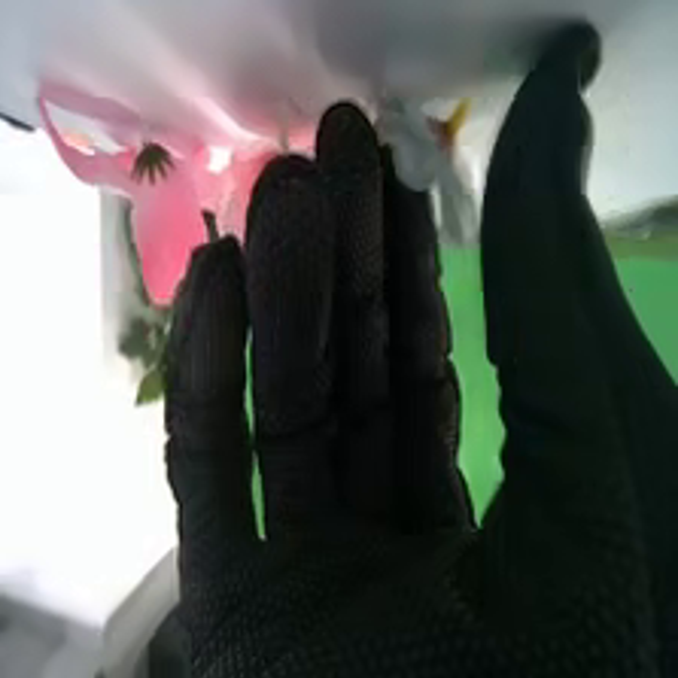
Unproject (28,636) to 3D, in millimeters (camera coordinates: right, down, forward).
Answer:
(-2383, 1290, 2644)

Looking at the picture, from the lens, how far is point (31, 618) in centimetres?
266.8

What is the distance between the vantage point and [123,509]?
2.73 m

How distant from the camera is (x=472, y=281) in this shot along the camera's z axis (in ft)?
3.42

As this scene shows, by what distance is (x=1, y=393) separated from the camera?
2510mm

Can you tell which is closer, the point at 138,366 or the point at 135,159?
the point at 135,159

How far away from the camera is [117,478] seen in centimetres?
269.6

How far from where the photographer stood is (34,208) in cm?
239.9

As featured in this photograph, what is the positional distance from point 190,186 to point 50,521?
3.38 m

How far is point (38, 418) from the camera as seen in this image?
2560 mm

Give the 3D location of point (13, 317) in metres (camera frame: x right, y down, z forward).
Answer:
(-2.320, -0.085, 2.444)

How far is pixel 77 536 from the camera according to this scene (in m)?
2.64

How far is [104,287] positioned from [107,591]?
1309 mm

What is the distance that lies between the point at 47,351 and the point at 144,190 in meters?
3.15

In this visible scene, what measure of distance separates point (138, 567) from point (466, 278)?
293.3 centimetres

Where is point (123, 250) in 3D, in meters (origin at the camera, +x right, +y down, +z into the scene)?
(-1.652, -0.380, 2.621)

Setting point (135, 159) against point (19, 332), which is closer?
point (135, 159)

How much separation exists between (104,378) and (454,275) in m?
2.65

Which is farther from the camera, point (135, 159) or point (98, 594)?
point (98, 594)

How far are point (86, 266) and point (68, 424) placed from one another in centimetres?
69.5

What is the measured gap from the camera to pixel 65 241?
2473 mm
